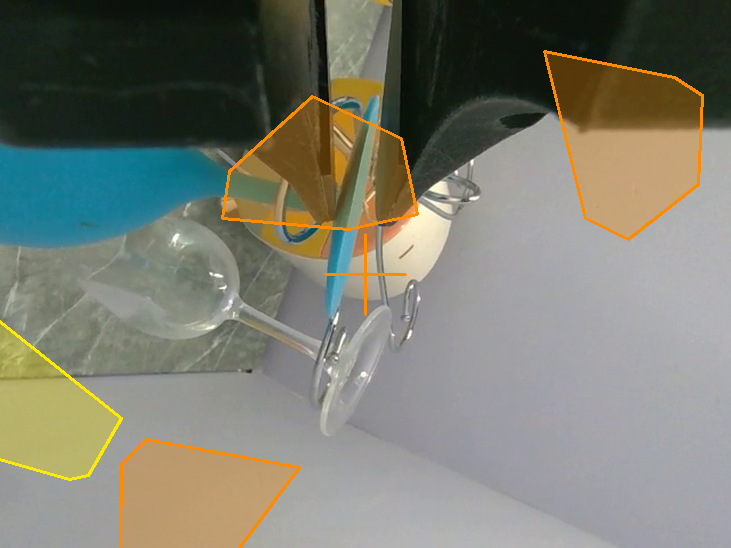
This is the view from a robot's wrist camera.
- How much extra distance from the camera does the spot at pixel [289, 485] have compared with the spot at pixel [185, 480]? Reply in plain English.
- From the viewpoint, the spot at pixel [289, 485] is farther than the spot at pixel [185, 480] by approximately 6.6 centimetres.
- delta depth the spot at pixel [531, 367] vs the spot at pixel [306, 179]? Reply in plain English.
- Subtracting the depth of the spot at pixel [306, 179] from that of the spot at pixel [531, 367] gives 60.5 centimetres.
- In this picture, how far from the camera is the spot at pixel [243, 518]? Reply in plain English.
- Measured from the camera, the spot at pixel [243, 518] is 38.7 centimetres away.
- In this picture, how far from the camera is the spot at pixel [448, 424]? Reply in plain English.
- The camera's distance to the spot at pixel [448, 424] comes out to 73.3 centimetres.
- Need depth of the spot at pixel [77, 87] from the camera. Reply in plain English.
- The spot at pixel [77, 87] has a depth from the camera of 3.0 centimetres.
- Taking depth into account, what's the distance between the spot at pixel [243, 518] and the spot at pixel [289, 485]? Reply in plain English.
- The straight-line distance between the spot at pixel [243, 518] and the spot at pixel [289, 485] is 9.4 centimetres.
